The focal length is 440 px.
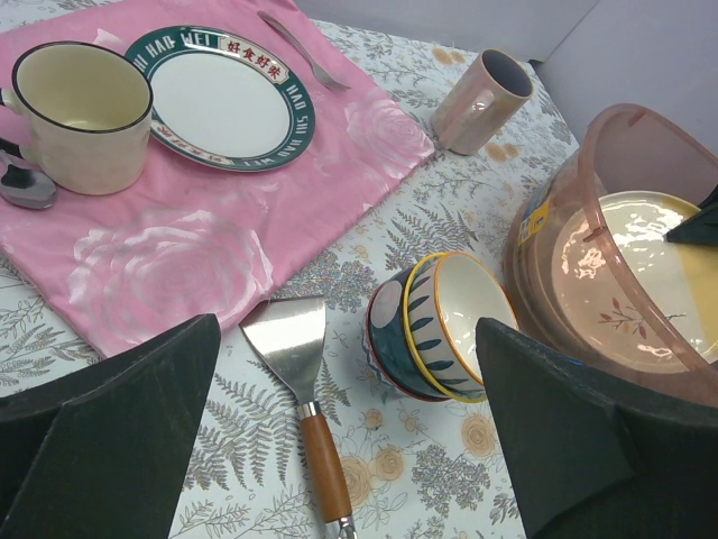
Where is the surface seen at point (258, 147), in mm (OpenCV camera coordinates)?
(-97, -133, 463)

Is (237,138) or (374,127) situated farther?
(374,127)

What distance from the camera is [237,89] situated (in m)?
0.49

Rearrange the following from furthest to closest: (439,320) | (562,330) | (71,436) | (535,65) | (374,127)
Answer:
(535,65)
(374,127)
(562,330)
(439,320)
(71,436)

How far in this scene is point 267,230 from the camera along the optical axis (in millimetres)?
414

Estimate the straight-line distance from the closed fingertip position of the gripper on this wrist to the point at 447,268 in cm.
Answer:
20.6

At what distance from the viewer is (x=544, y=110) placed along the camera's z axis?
80.9cm

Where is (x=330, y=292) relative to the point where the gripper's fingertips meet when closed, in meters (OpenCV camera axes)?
(-0.018, 0.001, 0.285)

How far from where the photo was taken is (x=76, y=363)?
1.033 feet

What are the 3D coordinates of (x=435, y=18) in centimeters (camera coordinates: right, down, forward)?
(14.2, -42.3, 72.4)

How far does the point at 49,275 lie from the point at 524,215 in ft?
1.65

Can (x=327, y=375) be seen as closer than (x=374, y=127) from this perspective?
Yes

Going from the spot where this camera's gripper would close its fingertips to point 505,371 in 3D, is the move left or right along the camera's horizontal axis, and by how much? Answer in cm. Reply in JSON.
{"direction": "right", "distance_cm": 4.4}

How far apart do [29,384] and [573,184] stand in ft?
1.67

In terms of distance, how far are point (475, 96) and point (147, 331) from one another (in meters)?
0.46

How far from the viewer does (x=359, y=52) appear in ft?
2.10

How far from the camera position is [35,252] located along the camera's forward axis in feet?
1.04

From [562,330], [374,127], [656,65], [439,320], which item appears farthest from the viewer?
[656,65]

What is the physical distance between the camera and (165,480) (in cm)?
10.8

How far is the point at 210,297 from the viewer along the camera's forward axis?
1.163ft

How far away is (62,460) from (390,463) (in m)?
0.35

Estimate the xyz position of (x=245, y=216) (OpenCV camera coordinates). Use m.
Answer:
(-0.097, -0.053, 0.405)

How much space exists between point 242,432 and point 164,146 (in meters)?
0.27

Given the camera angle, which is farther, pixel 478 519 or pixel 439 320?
pixel 478 519

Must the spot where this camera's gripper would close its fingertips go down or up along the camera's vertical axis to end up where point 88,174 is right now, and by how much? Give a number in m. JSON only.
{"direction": "up", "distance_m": 0.096}

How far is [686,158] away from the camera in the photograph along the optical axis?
0.62m

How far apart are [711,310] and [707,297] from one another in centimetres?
1.5
